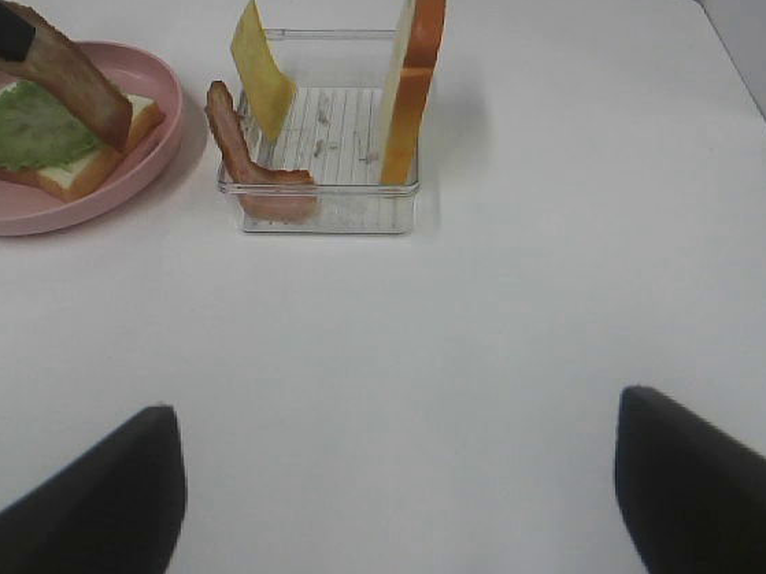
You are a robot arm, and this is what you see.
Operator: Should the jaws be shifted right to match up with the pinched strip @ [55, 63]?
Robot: no
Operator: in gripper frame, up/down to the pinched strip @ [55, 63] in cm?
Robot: up by 3.5 cm
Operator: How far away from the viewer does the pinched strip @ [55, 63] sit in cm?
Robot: 44.5 cm
